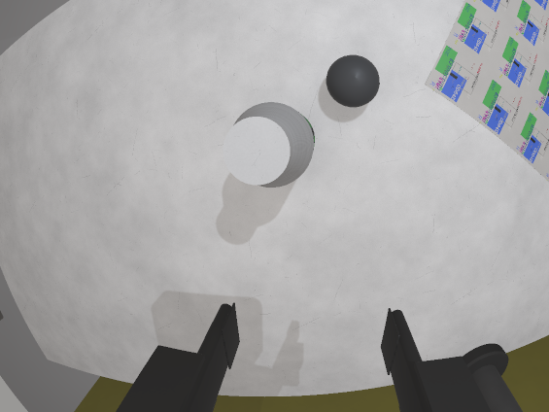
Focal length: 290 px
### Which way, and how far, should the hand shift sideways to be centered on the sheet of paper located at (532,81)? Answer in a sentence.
My estimate is 23.1 centimetres to the right.

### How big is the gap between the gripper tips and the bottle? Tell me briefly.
7.6 centimetres, roughly.

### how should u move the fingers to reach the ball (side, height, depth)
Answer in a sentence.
Move 2.8 centimetres to the right, 10.4 centimetres up and 12.8 centimetres forward.

